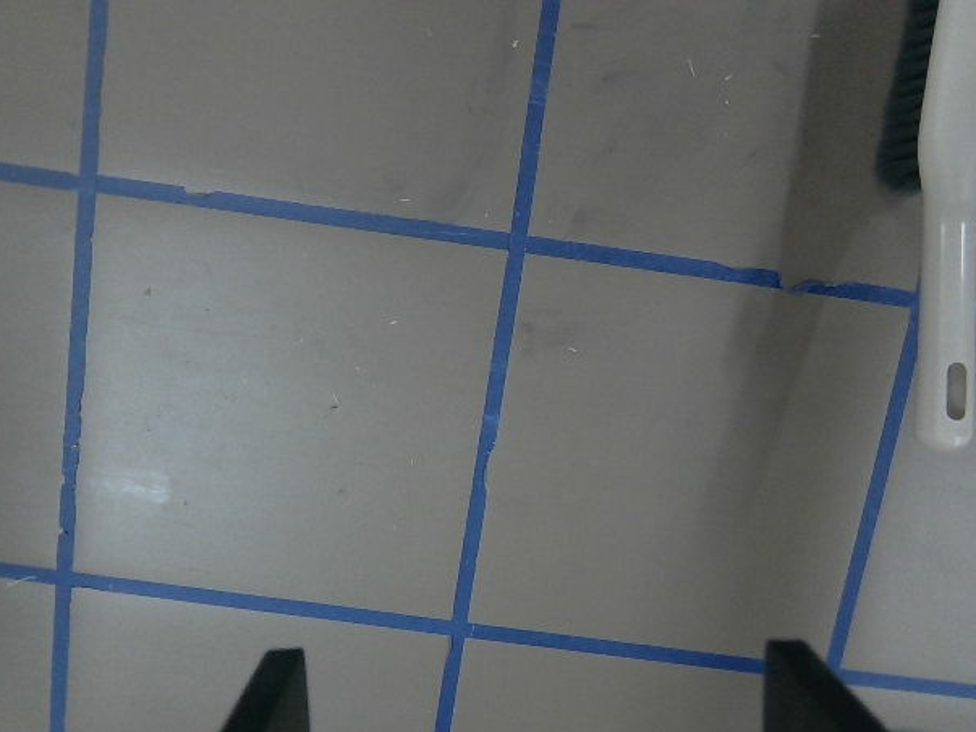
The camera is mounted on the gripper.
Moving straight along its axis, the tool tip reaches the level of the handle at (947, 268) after 21.6 cm.
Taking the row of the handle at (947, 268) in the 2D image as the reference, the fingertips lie below it.
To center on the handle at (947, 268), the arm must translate right.
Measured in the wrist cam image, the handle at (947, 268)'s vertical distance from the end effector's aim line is 9.6 cm up.
